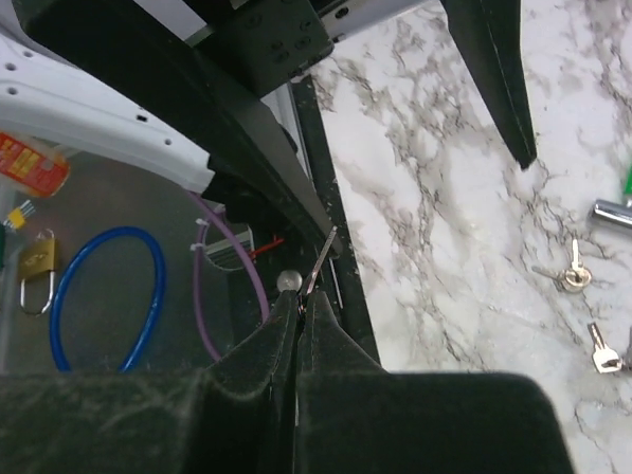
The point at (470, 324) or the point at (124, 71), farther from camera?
the point at (470, 324)
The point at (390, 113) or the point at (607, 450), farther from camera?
the point at (390, 113)
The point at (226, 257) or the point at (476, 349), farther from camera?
the point at (226, 257)
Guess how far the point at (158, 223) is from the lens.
56.2 cm
